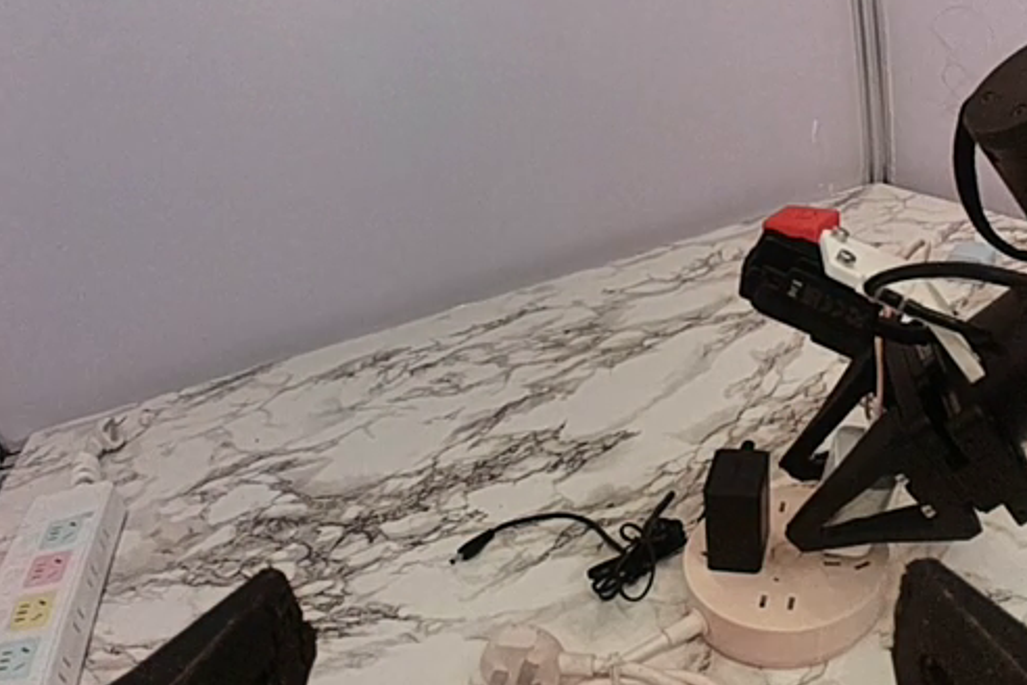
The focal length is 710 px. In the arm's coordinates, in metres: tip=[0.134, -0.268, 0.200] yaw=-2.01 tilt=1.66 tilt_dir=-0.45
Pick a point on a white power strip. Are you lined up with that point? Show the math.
White power strip: at (28, 640)
Going straight down, the gripper lands: below the image
Offset right in the image ≈ -0.347 m
Offset up in the image ≈ 0.109 m
Image right, in the arm's axes = (cos(yaw), sin(yaw)) = (cos(-2.01), sin(-2.01)) = (-0.425, -0.905)
Image up, in the arm's axes = (-sin(yaw), cos(yaw)) = (0.905, -0.425)
Move = offset right × image right + offset up × image up = -0.347 × (-0.425, -0.905) + 0.109 × (0.905, -0.425) = (0.246, 0.268) m
Goal = tip + move = (0.134, -0.268) + (0.246, 0.268) = (0.380, 0.000) m
Distance to move = √(0.246² + 0.268²) = 0.364 m
Lined up (within 0.02 m)? 0.364 ≥ 0.02, so no
